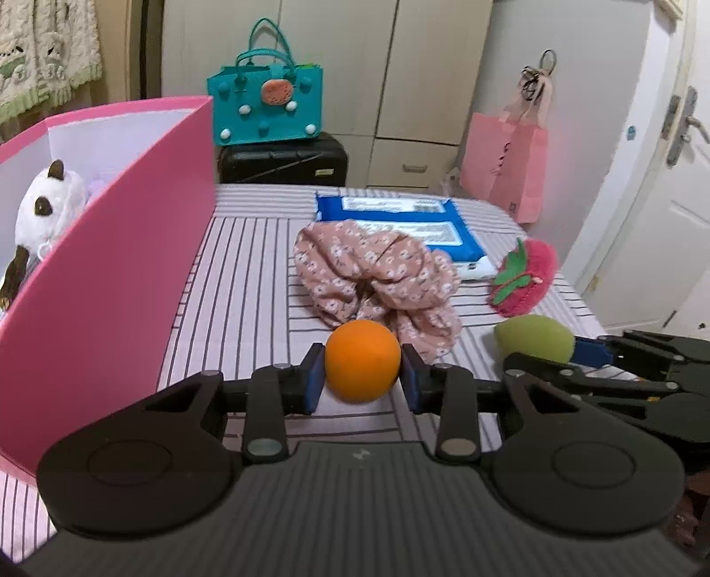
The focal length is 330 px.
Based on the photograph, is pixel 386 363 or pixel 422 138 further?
pixel 422 138

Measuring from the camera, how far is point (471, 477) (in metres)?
0.05

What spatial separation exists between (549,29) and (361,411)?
42.21 inches

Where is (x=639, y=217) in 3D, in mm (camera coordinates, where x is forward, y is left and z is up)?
(615, -725, 147)

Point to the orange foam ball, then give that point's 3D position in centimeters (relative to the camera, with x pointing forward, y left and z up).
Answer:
(362, 361), at (12.2, -0.2, -3.3)

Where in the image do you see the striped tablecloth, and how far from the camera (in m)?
(240, 289), 0.229 m

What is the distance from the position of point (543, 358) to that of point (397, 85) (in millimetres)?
1056

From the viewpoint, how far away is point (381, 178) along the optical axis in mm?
1203

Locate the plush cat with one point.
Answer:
[47,209]

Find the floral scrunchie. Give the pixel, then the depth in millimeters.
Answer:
[377, 275], 184 millimeters

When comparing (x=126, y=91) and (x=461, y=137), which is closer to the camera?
(x=126, y=91)

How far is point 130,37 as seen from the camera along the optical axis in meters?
0.69

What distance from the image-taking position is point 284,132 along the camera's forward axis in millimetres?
826

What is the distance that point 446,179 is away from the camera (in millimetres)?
1182

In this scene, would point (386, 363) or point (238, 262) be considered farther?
point (238, 262)

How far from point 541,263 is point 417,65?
0.99 meters

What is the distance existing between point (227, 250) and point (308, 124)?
2.271ft

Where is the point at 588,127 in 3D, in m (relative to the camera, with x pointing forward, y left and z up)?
(0.599, -0.555, 0.354)

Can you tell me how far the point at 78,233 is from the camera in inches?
3.25

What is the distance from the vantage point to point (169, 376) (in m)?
0.16

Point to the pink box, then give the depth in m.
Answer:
(111, 266), 0.110 m

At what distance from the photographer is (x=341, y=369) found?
124mm
